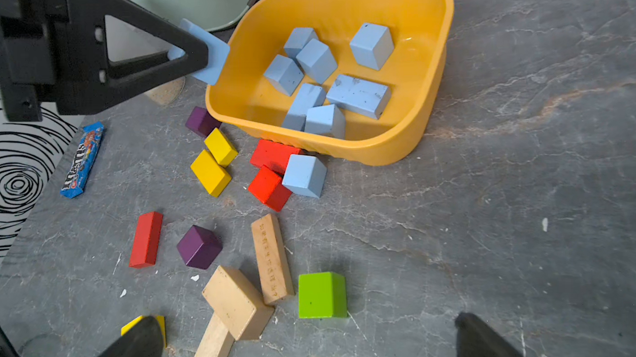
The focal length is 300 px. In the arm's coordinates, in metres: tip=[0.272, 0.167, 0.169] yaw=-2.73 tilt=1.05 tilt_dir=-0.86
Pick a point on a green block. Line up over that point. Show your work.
Green block: pixel (321, 288)
Spot straight below the gripper: (408, 336)
Error right in the image ≈ -0.055 m
Error up in the image ≈ 0.029 m
Image right, in the arm's axes = (cos(yaw), sin(yaw)) = (cos(-2.73), sin(-2.73)) = (-0.916, -0.400)
Image up, in the arm's axes = (-sin(yaw), cos(yaw)) = (0.400, -0.916)
Move = error right × image right + error up × image up = -0.055 × (-0.916, -0.400) + 0.029 × (0.400, -0.916) = (0.062, -0.005) m
Goal = tip + move = (0.272, 0.167) + (0.062, -0.005) = (0.334, 0.162) m
Distance to move = √(0.062² + (-0.005)²) = 0.062 m
Lined up before the move (within 0.02 m)? 0.062 ≥ 0.02, so no
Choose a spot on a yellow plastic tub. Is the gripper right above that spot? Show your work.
Yellow plastic tub: pixel (405, 3)
Spot straight below the gripper: (408, 336)
Error right in the image ≈ 0.046 m
Error up in the image ≈ 0.255 m
Image right, in the arm's axes = (cos(yaw), sin(yaw)) = (cos(-2.73), sin(-2.73)) = (-0.916, -0.400)
Image up, in the arm's axes = (-sin(yaw), cos(yaw)) = (0.400, -0.916)
Move = error right × image right + error up × image up = 0.046 × (-0.916, -0.400) + 0.255 × (0.400, -0.916) = (0.060, -0.252) m
Goal = tip + move = (0.272, 0.167) + (0.060, -0.252) = (0.332, -0.085) m
Distance to move = √(0.060² + (-0.252)²) = 0.259 m
Lined up (within 0.02 m)? 0.259 ≥ 0.02, so no
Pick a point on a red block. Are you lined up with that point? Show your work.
Red block: pixel (143, 256)
Spot straight below the gripper: (408, 336)
Error right in the image ≈ -0.292 m
Error up in the image ≈ 0.075 m
Image right, in the arm's axes = (cos(yaw), sin(yaw)) = (cos(-2.73), sin(-2.73)) = (-0.916, -0.400)
Image up, in the arm's axes = (-sin(yaw), cos(yaw)) = (0.400, -0.916)
Move = error right × image right + error up × image up = -0.292 × (-0.916, -0.400) + 0.075 × (0.400, -0.916) = (0.297, 0.048) m
Goal = tip + move = (0.272, 0.167) + (0.297, 0.048) = (0.569, 0.215) m
Distance to move = √(0.297² + 0.048²) = 0.301 m
Lined up (within 0.02 m)? 0.301 ≥ 0.02, so no
